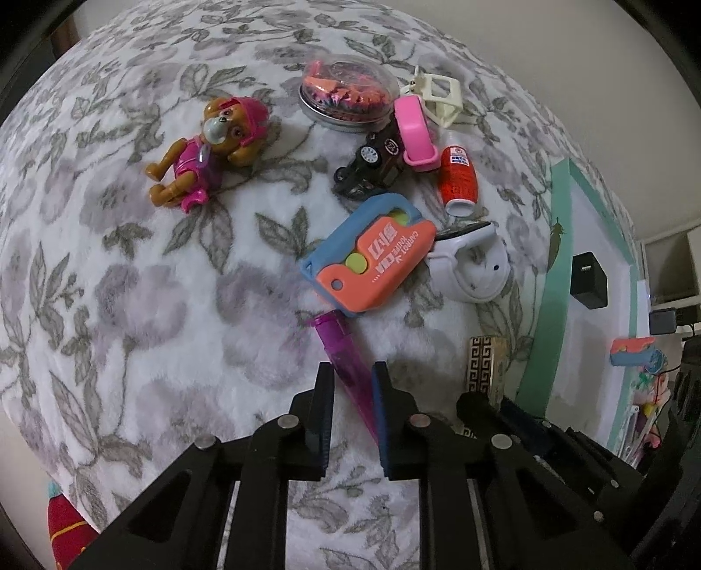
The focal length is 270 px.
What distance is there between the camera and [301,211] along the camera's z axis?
144 mm

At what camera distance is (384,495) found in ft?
0.427

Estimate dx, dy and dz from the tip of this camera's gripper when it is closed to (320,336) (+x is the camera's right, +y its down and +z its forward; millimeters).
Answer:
(-14, -17, 1)

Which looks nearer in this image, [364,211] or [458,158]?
[364,211]

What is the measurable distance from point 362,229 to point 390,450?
10.0cm

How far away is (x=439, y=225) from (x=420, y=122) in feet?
0.227

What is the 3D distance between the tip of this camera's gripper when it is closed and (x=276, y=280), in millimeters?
59

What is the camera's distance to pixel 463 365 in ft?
0.511

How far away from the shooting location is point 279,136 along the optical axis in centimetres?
14.8

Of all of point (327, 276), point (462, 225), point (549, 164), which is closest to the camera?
point (327, 276)

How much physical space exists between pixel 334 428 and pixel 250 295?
0.082m

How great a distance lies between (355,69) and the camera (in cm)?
14.5

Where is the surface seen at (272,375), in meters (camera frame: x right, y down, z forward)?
(-0.038, 0.037, 0.127)

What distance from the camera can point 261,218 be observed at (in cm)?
13.7

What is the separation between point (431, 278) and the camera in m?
0.158

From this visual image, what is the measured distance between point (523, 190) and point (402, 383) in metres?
0.213

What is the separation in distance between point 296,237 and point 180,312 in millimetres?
74

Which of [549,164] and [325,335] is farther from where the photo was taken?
[549,164]

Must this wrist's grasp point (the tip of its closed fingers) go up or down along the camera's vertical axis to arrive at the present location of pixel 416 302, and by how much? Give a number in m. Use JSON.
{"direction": "up", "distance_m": 0.034}

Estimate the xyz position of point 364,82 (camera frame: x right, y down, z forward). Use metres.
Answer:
(0.011, -0.155, 0.144)

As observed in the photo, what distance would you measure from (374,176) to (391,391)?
0.104 meters

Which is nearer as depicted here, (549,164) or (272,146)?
(272,146)

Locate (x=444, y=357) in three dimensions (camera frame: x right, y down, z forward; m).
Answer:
(0.057, 0.034, 0.153)

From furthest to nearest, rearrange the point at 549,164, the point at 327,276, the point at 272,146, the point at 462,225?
the point at 549,164
the point at 462,225
the point at 272,146
the point at 327,276

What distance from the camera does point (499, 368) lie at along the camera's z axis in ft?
0.445

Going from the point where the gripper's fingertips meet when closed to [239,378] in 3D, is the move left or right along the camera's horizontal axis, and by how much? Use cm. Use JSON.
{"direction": "left", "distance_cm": 5.4}

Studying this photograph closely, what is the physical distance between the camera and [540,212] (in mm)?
205
